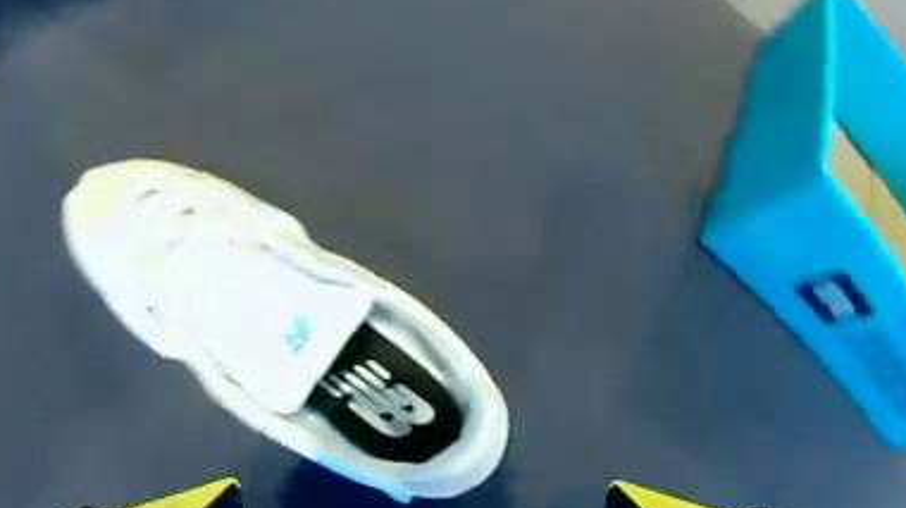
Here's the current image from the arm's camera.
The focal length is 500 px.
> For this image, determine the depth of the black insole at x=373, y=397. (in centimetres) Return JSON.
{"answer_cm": 25.8}
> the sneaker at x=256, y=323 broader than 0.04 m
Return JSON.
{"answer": true}
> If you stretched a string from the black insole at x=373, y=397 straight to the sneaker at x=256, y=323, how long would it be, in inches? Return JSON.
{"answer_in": 3.1}
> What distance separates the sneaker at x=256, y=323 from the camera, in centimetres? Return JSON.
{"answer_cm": 20.6}
